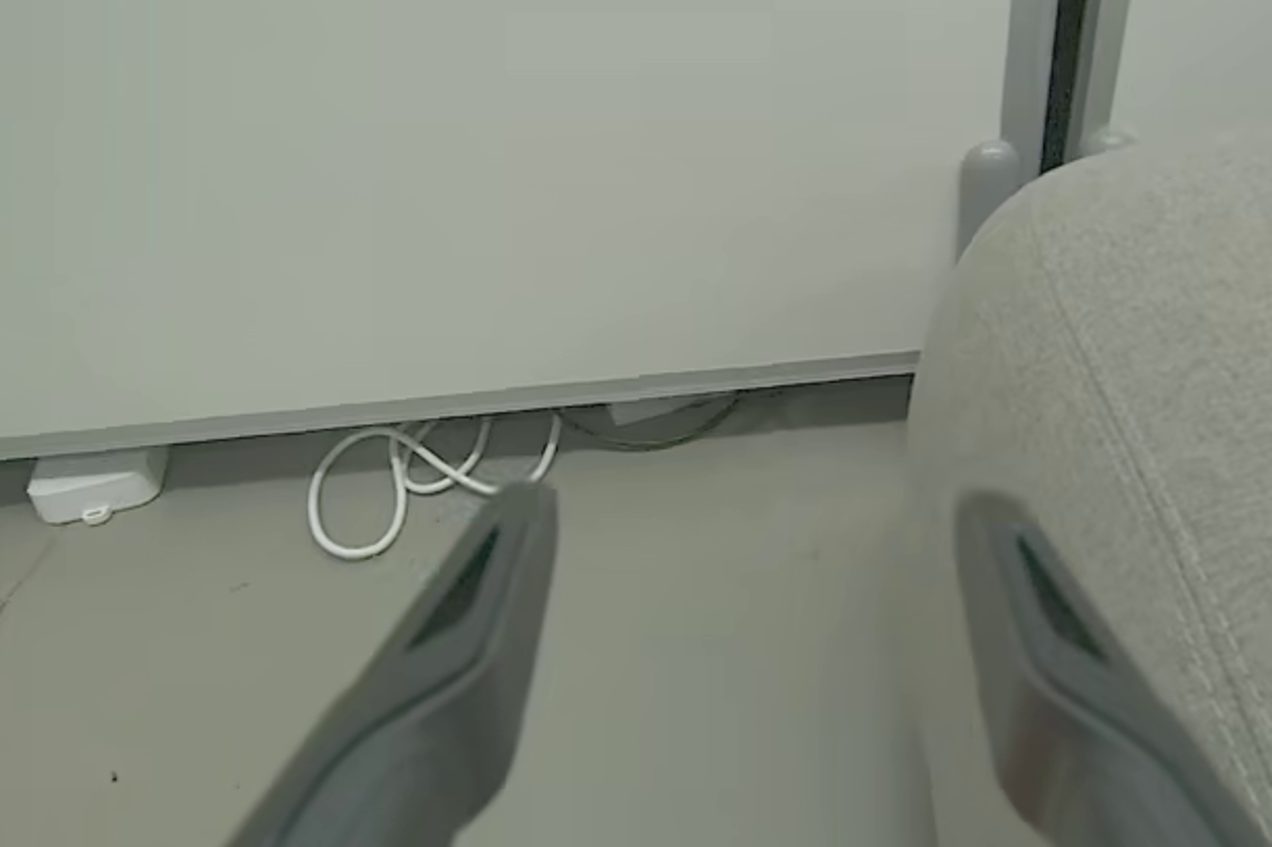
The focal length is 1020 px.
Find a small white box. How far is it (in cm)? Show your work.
Pixel: (92, 485)
Edges: (30, 494), (160, 481)
Size in pixels = √((160 − 30)² + (494 − 481)²) = 131 px
Physical size ≈ 9.8 cm
Distance = focal length × physical size ÷ size in pixels = 1020 × 9.8 ÷ 131 = 76.3 cm
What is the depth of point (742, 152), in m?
0.667
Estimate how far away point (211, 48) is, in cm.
60.3
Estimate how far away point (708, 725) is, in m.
0.618
